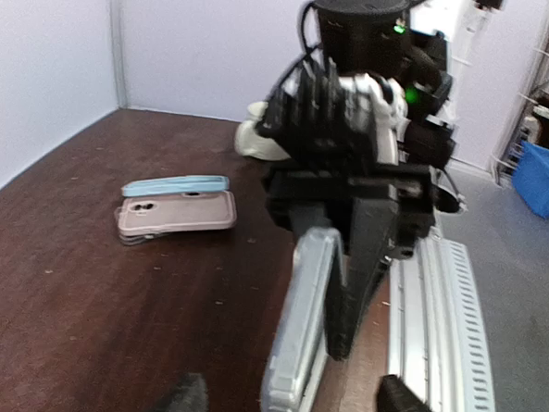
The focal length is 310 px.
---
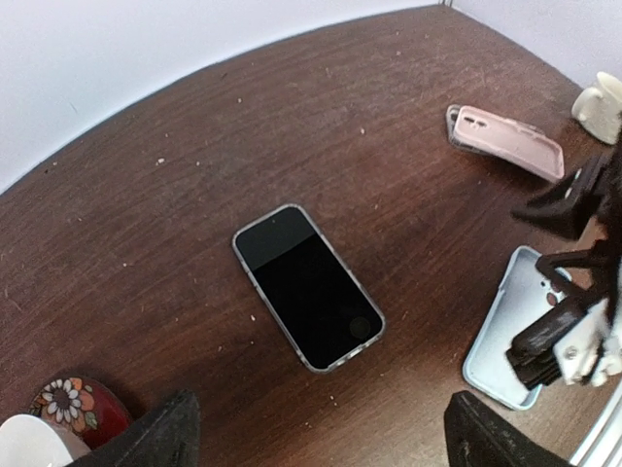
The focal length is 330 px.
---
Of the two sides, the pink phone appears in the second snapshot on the right.
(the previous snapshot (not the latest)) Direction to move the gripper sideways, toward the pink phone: left.
